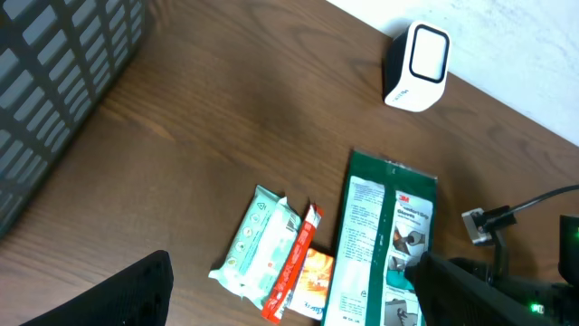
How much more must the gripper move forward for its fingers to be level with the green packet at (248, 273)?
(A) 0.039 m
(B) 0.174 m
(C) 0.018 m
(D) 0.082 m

B

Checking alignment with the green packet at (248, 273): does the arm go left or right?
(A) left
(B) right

A

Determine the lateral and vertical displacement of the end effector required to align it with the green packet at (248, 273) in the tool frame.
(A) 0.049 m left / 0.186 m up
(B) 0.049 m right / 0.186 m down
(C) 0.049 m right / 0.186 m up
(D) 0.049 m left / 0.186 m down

D

